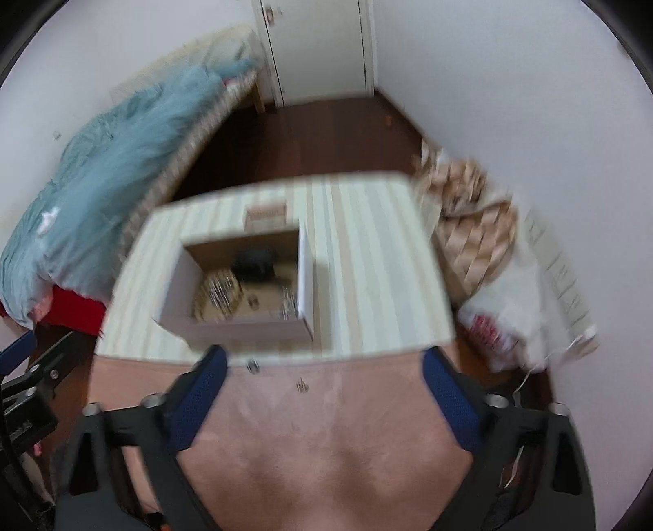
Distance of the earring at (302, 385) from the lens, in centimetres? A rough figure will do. 26 centimetres
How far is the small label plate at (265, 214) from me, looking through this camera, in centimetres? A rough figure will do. 42 centimetres
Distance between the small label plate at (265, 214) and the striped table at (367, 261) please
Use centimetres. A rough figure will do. 20 centimetres
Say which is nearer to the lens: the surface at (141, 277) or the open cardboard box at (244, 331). The open cardboard box at (244, 331)
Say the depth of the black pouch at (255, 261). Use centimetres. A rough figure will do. 29 centimetres
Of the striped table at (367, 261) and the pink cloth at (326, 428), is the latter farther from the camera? No
